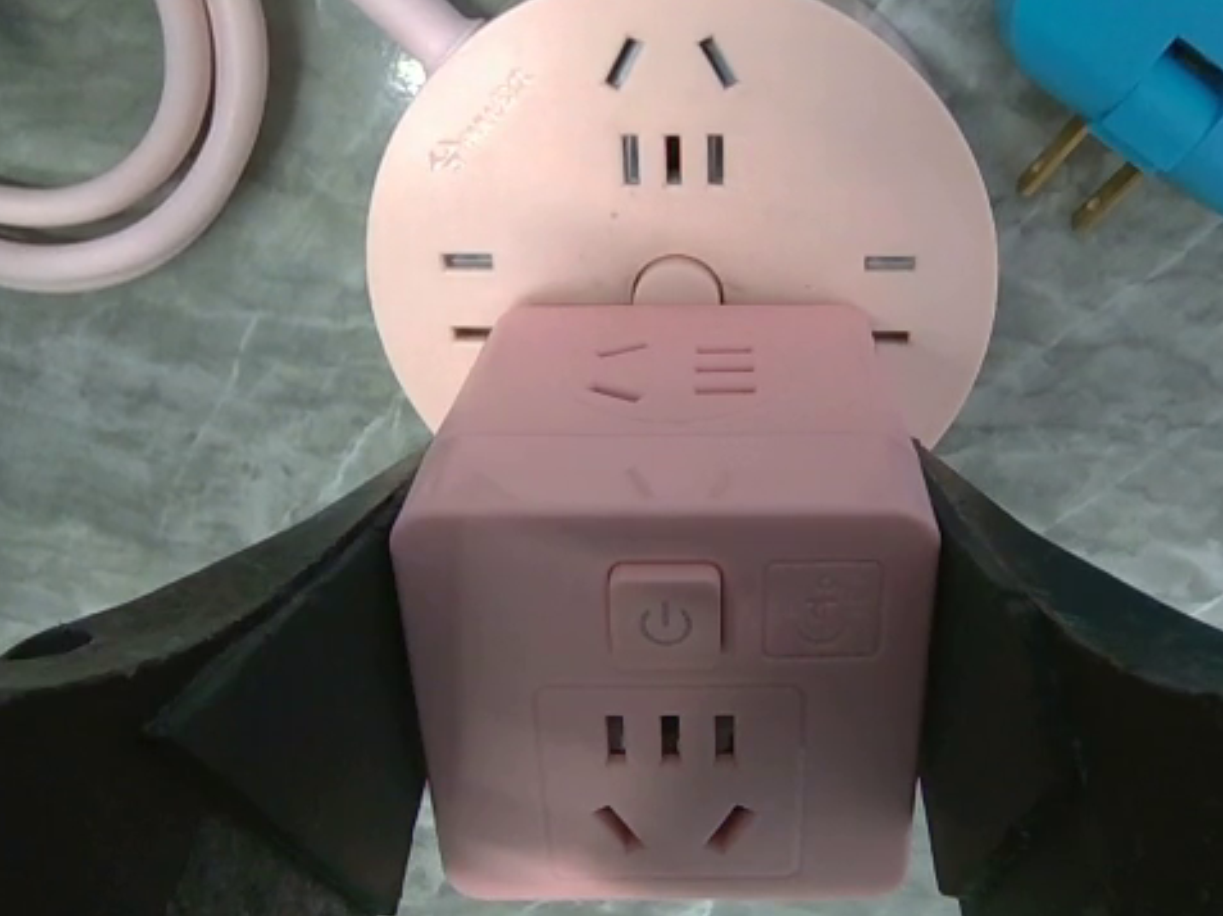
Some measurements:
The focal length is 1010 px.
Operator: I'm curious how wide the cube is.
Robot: approximately 5.7 cm
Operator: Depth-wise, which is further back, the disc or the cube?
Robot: the disc
